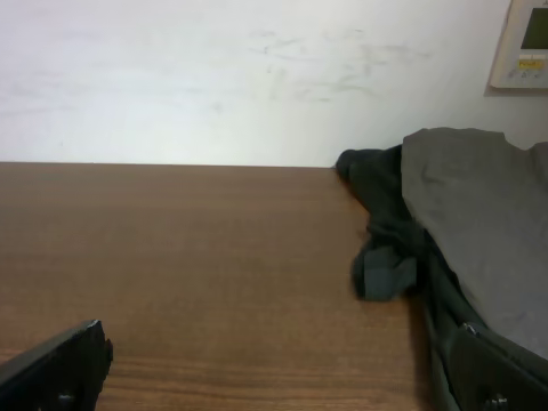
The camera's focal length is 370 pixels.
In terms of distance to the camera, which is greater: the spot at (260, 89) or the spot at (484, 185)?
The spot at (260, 89) is farther.

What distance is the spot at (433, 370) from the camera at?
Looks like 27.3 centimeters.

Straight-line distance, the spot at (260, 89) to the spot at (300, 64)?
Close to 7.1 centimeters.

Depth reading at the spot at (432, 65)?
It's about 54.9 centimeters away.

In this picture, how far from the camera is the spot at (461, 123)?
That's 59.3 centimeters.

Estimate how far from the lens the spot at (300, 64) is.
Depth: 55.1 centimeters.

